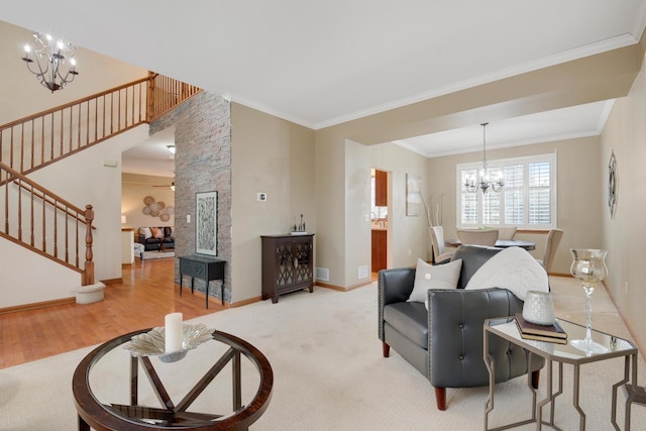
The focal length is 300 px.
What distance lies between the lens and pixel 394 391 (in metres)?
1.97

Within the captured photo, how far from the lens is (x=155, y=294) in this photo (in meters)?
4.49

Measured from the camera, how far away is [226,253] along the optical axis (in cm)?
391

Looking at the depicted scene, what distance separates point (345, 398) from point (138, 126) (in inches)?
233

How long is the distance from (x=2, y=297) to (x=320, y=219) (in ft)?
13.6

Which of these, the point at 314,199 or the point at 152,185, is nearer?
the point at 314,199

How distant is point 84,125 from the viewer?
18.2 ft

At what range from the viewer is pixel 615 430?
1470 mm

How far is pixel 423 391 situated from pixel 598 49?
10.5ft

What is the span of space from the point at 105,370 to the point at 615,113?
20.1 ft

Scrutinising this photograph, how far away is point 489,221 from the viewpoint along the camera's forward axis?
6.69 metres

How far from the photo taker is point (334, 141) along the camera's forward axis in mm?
4730

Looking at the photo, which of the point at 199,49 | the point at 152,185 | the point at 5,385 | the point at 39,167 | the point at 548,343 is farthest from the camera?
the point at 152,185

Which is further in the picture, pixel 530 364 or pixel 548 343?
pixel 530 364

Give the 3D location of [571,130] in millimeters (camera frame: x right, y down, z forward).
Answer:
(4529, -1543, 5457)

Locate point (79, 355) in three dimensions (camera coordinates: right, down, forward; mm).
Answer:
(-2008, 1155, 2469)

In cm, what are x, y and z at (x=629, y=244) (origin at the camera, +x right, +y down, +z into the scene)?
(311, 30, 304)

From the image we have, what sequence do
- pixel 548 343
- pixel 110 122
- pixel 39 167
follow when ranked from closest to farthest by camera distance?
pixel 548 343 < pixel 39 167 < pixel 110 122

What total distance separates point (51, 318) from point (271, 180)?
9.89 ft

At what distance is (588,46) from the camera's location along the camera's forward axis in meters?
2.64

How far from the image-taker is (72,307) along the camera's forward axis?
3859mm

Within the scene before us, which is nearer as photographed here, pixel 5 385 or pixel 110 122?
pixel 5 385

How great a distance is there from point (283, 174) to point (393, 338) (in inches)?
115
